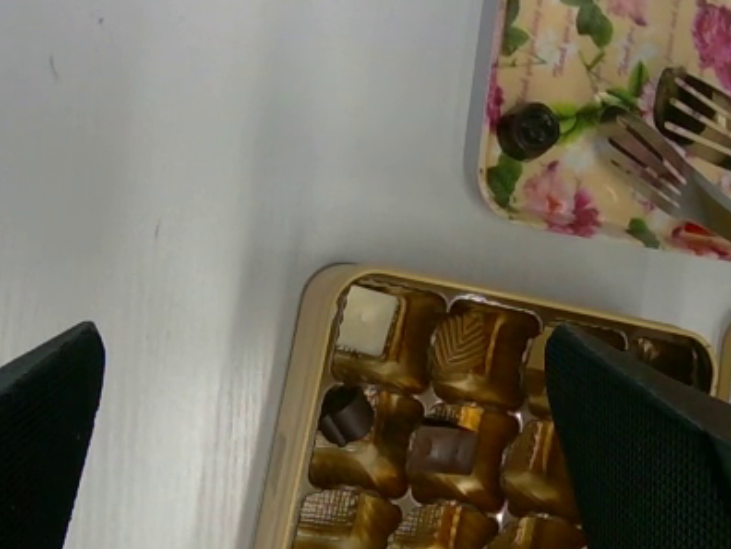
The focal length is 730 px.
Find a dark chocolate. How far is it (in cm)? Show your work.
Pixel: (347, 413)
Endpoints: (346, 387), (346, 444)
Apparent size = 444 - 387 = 57 px
True size ~ 2.5 cm
Distance from the camera = focal length * true size / apparent size = 730 * 2.5 / 57 = 32.0 cm
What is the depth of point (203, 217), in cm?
32.1
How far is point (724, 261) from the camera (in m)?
0.38
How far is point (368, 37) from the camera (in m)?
0.34
